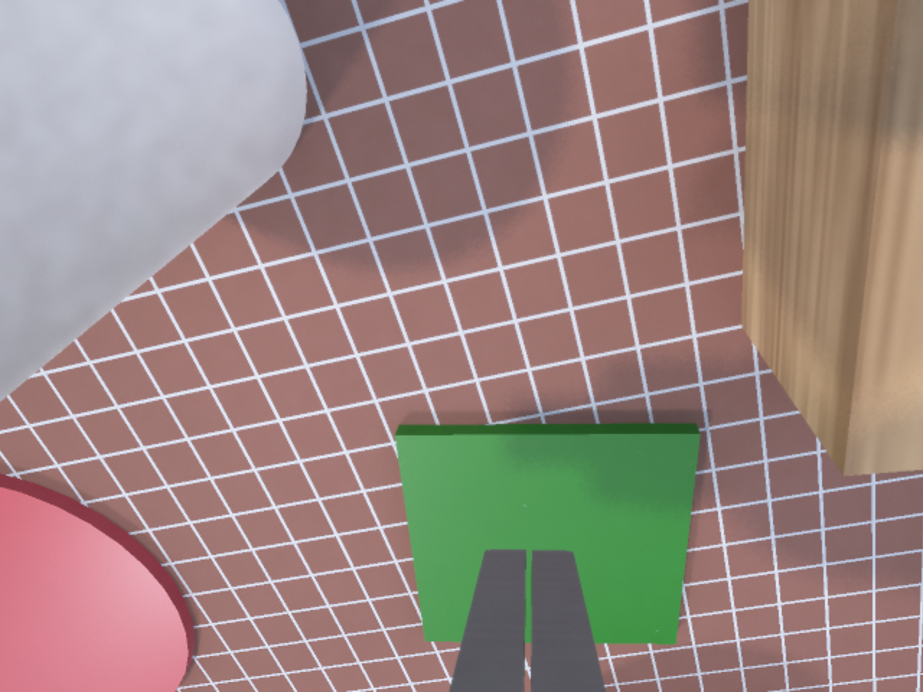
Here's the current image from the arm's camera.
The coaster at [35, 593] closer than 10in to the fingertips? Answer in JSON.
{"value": true}
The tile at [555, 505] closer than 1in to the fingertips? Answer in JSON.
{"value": false}
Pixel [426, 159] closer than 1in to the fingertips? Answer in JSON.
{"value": false}
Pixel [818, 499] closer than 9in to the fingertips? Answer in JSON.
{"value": true}
